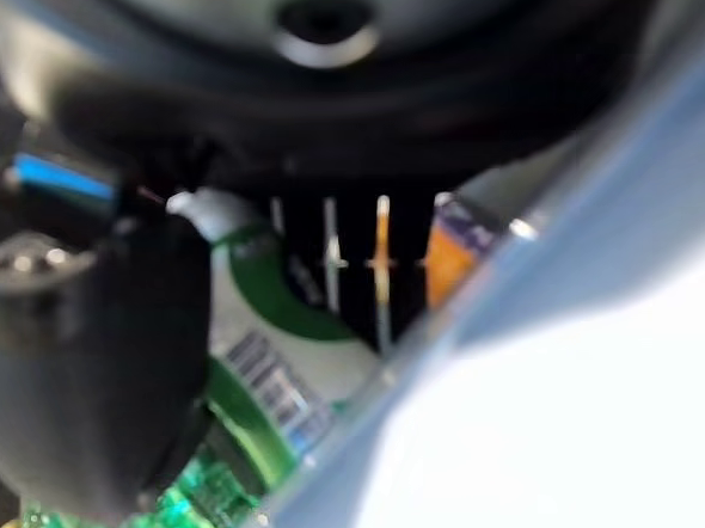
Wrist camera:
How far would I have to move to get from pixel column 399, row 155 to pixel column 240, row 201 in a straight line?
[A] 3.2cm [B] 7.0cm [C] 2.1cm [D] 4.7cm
A
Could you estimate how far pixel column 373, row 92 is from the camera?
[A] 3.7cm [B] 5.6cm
B
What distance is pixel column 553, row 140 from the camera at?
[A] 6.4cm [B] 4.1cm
A
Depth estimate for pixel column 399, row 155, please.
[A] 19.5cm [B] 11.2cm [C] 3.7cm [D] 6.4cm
D
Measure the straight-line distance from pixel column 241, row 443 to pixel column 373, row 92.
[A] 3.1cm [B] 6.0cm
B
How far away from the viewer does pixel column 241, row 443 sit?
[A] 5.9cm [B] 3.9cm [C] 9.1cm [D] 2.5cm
A
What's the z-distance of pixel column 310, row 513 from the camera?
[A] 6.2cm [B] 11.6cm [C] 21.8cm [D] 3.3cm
A
